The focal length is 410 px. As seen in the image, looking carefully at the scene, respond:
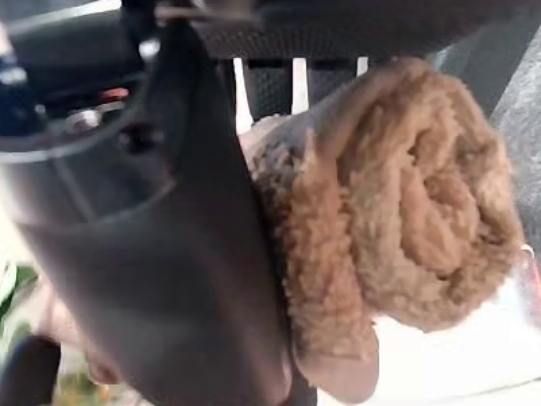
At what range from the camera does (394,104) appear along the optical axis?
0.078 meters

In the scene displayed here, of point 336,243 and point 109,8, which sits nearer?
point 109,8

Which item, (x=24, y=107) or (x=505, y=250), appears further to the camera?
(x=505, y=250)

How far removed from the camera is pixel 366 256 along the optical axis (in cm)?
8.4

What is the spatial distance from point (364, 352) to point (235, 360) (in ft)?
0.094

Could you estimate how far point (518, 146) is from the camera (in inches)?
23.79

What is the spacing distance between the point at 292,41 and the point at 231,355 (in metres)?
0.061

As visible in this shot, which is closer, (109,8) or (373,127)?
(109,8)

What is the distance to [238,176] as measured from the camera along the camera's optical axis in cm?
7.2

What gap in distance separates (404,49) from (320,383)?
0.244 feet

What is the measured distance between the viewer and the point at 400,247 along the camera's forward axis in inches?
3.28

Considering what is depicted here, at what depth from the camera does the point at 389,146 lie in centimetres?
7.7

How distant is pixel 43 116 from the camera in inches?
2.35

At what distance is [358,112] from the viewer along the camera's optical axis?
80 millimetres

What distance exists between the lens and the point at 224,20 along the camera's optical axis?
0.209 ft

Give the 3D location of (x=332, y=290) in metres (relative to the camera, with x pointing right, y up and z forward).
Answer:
(0.013, -0.018, 0.085)

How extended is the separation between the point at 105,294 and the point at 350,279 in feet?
0.152

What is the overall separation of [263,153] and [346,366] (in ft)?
0.165

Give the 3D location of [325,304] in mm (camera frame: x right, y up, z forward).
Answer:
(12, -21, 86)

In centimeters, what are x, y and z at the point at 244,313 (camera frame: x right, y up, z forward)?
(-0.5, -2.1, 7.9)
